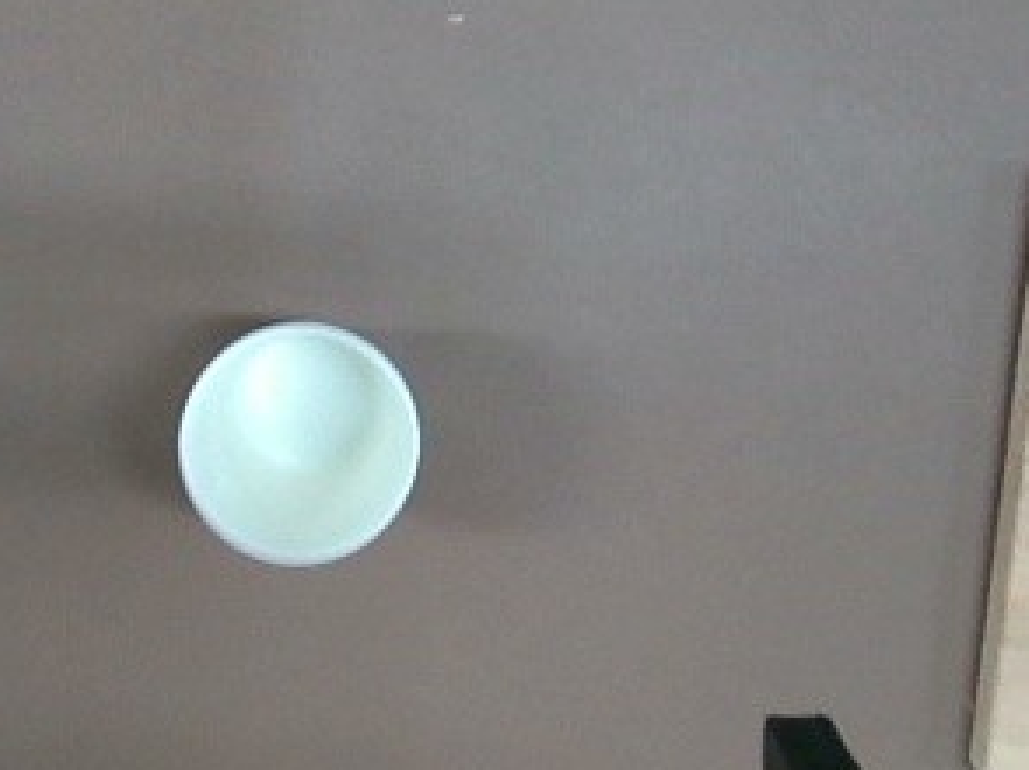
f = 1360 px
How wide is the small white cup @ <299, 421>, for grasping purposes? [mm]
About 75 millimetres

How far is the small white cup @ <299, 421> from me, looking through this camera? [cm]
About 43.3 centimetres

